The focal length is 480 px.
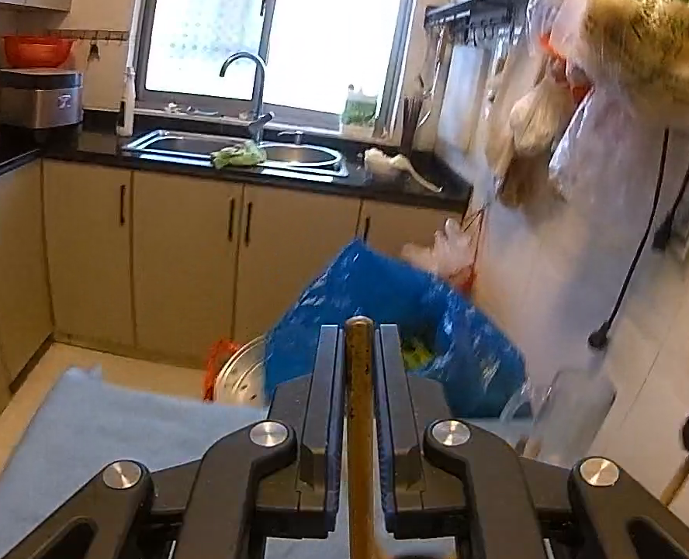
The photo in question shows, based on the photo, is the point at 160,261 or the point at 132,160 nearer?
the point at 132,160

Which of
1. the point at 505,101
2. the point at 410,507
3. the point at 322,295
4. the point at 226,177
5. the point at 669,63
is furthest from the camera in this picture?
the point at 226,177

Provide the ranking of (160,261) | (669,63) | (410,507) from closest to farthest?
(410,507)
(669,63)
(160,261)

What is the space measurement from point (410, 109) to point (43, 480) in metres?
1.704

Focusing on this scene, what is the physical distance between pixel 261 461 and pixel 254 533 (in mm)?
13

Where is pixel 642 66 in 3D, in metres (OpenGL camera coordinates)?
(0.353, 0.241, -0.442)

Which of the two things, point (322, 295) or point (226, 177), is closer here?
point (322, 295)

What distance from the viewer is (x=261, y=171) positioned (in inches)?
55.41

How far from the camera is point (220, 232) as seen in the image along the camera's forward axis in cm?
146.2

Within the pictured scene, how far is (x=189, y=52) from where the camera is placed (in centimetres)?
181.6

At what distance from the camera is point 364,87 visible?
1899mm

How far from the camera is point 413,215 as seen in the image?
4.818 ft

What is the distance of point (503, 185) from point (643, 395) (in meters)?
0.610

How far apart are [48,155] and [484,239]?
1.397 metres

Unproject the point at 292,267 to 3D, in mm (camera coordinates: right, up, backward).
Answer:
(-165, 36, -1523)

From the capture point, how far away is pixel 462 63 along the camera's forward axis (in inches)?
58.90

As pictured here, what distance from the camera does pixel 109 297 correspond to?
5.099 feet

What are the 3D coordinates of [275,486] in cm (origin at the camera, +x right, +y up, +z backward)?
(-1.2, -3.6, -7.7)

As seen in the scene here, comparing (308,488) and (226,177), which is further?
(226,177)

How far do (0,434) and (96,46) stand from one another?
153.7cm

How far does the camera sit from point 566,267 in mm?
878

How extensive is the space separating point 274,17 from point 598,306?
5.524ft

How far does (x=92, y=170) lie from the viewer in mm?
1347
